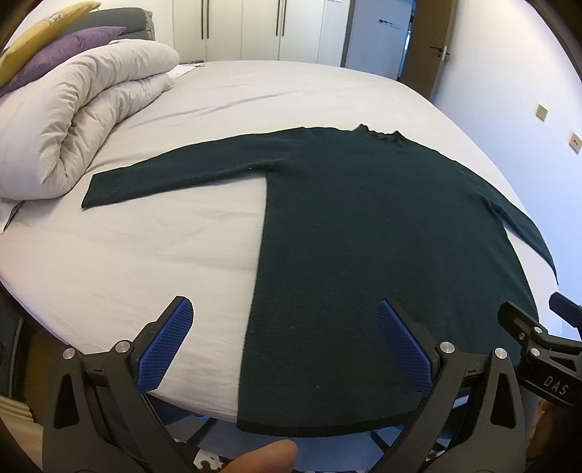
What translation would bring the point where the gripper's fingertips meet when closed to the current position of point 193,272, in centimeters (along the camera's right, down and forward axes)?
(-10.7, 0.7, 11.2)

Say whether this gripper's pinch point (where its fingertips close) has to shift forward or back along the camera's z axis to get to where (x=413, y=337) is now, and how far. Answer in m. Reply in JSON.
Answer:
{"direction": "back", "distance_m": 0.056}

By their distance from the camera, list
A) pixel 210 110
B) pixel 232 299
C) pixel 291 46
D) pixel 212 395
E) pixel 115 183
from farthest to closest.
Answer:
pixel 291 46
pixel 210 110
pixel 115 183
pixel 232 299
pixel 212 395

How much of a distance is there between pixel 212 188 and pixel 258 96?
444 mm

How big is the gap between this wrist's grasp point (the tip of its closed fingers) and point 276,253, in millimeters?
133

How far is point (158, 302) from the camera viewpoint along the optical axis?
0.707 ft

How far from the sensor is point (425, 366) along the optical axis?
6.2 centimetres

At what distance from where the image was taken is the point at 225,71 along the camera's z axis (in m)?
0.90

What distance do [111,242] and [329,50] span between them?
117.87 inches

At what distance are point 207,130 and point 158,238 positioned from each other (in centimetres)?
30.5

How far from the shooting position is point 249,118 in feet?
1.60

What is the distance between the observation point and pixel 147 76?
0.61m

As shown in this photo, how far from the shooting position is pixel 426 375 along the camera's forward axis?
60 millimetres

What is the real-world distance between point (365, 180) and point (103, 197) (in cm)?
45.7

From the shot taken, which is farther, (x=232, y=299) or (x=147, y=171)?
(x=147, y=171)

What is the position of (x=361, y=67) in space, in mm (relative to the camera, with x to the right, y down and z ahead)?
(1150, -2553, 2552)

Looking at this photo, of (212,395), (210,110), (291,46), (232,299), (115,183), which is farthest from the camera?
(291,46)

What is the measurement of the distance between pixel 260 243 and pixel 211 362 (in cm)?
15.1

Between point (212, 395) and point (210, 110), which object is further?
point (210, 110)

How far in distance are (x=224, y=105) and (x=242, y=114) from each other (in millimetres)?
94

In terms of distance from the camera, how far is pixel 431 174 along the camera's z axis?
373 millimetres

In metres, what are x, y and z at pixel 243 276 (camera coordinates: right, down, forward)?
(-0.047, 0.045, 0.246)

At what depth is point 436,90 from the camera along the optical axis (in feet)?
5.47

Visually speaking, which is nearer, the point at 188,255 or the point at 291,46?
the point at 188,255

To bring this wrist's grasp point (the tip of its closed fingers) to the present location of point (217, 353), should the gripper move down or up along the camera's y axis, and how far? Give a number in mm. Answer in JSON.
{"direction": "down", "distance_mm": 79}

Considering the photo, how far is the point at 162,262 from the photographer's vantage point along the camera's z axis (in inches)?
9.71

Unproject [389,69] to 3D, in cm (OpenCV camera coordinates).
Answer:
(163.8, -263.8, 254.1)
